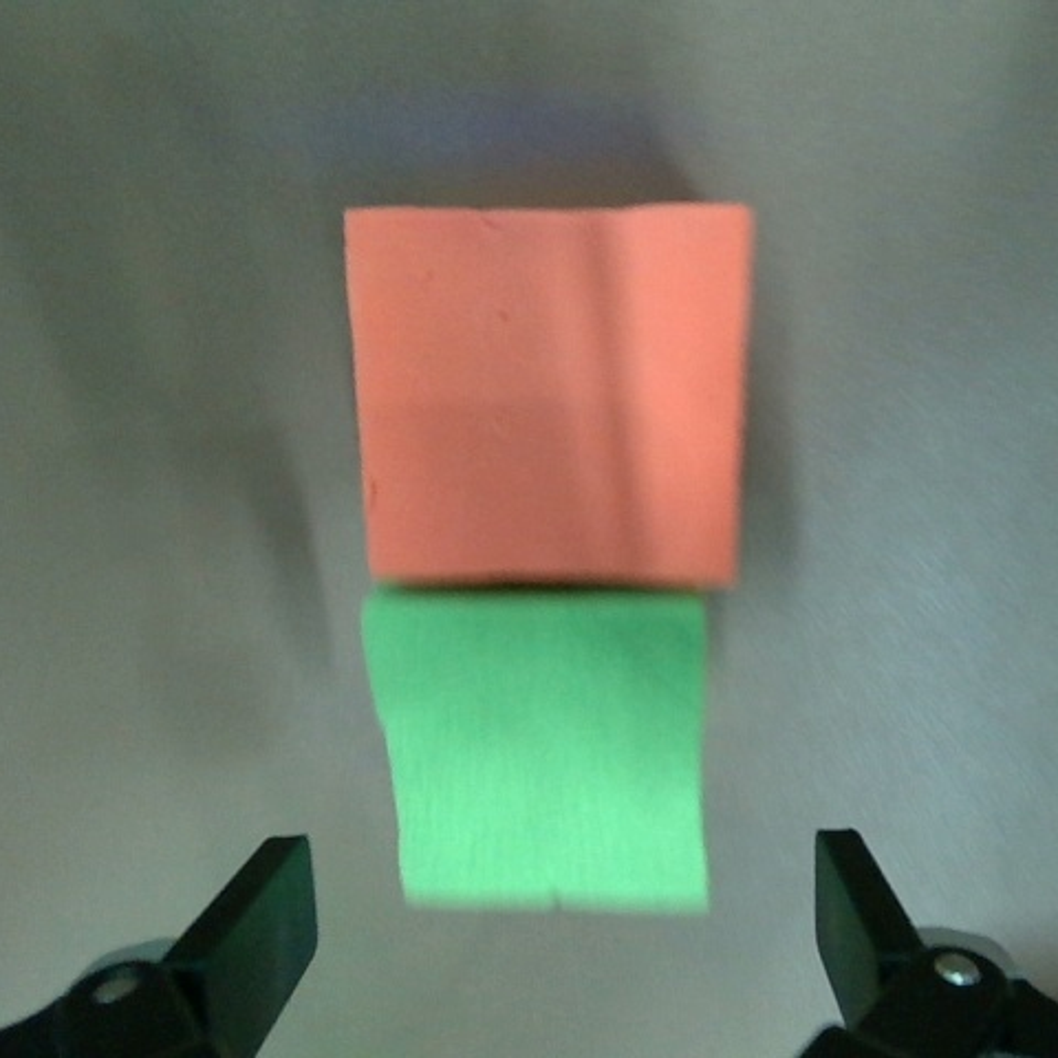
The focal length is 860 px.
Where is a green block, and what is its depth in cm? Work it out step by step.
Position in the image: (547, 739)
Edge pixels: (386, 748), (702, 748)
Size in the image = 702 - 386 = 316 px
True size ≈ 5.7 cm
Distance from the camera = focal length · true size / size in the image = 860 · 5.7 / 316 = 15.5 cm
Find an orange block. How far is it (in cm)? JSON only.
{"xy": [552, 395], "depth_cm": 13.4}
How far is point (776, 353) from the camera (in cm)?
18.8
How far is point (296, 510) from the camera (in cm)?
20.7
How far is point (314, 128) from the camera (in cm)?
18.3
